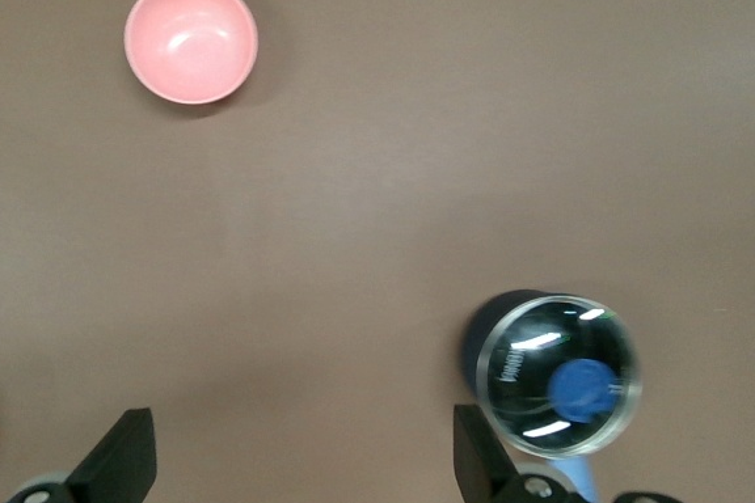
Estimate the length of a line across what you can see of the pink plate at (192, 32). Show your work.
True span ≈ 13.8 cm
Edge pixels: (125, 40), (257, 40)
Span in pixels = 257 - 125 = 132 px
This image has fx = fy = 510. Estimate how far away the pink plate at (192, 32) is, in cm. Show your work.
Depth = focal length · true span / span in pixels = 510 · 13.8 / 132 = 53.3 cm
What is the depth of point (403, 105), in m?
0.597
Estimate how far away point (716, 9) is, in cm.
61.7
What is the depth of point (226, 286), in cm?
58.9
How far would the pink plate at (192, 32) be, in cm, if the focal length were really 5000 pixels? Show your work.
Depth = focal length · true span / span in pixels = 5000 · 13.8 / 132 = 522.7 cm
